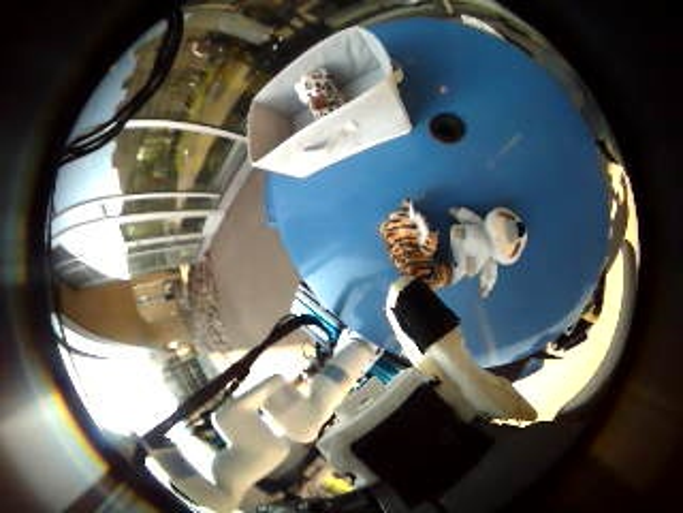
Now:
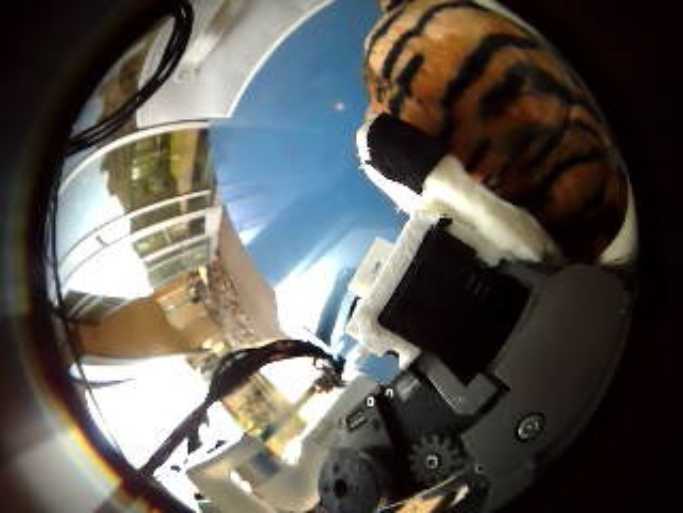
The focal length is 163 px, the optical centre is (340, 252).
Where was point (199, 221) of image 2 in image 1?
[196, 220]
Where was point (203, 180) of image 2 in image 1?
[213, 183]
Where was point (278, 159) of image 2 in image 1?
[335, 221]
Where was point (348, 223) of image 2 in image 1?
[363, 254]
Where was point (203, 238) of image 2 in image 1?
[198, 237]
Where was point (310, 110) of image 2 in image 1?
[356, 208]
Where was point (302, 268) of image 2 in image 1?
[335, 270]
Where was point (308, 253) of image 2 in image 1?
[341, 263]
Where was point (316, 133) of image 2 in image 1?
[357, 219]
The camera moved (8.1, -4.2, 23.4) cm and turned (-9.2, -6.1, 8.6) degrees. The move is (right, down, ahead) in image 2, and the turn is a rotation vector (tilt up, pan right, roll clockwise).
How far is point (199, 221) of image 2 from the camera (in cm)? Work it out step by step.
Match in image 1: (196, 220)
Lens distortion: too large to triangulate
Estimated depth ≈ 218.5 cm
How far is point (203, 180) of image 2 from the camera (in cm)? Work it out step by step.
Match in image 1: (213, 183)
Lens distortion: too large to triangulate
Estimated depth ≈ 164.4 cm
